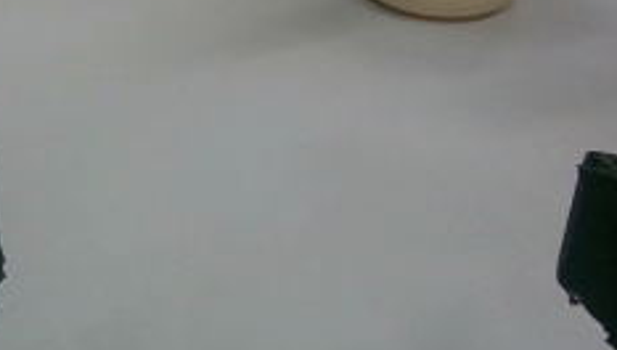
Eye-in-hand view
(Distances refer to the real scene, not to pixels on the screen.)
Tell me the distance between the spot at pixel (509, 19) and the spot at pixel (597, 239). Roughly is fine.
30cm
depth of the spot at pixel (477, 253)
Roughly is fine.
22cm
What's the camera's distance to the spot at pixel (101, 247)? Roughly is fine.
20cm
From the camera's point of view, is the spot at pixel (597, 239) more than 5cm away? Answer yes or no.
Yes
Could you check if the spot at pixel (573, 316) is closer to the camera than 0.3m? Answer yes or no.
Yes
